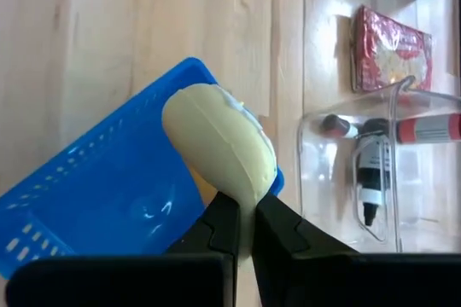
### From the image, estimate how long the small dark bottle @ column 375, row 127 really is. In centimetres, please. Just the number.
11.6

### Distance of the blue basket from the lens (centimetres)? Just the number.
20.3

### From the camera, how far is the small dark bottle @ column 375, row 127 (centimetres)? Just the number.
31.5

